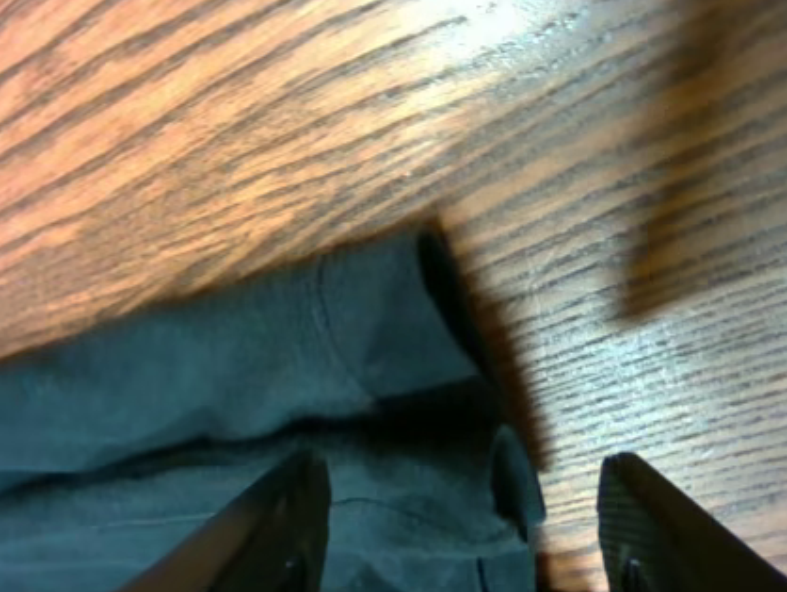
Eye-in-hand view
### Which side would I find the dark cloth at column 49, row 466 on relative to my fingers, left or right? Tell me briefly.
Left, as far as I can tell.

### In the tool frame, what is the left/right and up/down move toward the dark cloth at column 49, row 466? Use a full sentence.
The gripper should go 4.3 inches to the left and 1.8 inches down.

